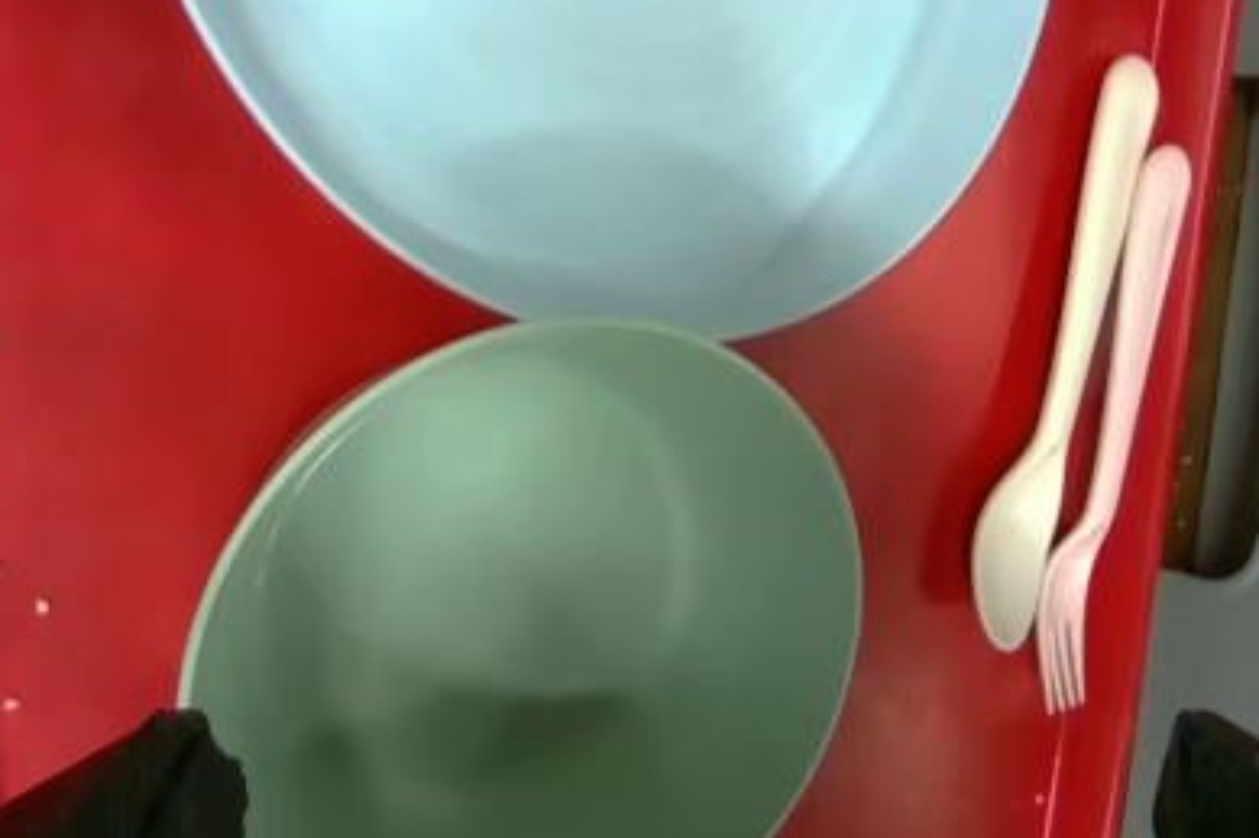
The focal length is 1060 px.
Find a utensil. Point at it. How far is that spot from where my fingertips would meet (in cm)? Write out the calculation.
Where the fingertips would meet: pixel (690, 767), depth ≈ 9.5 cm
Utensil: pixel (1017, 519), depth ≈ 27.2 cm
Forward = object depth − fingertip depth = 27.2 − 9.5 = 17.7 cm
Right of the fingertips ≈ 8.3 cm
Down from the fingertips ≈ -0.2 cm
Distance = √(forward² + right² + down²) = √(17.7² + 8.3² + (-0.2)²) = 19.6 cm
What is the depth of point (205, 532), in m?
0.184
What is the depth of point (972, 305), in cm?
26.6
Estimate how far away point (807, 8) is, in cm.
22.1
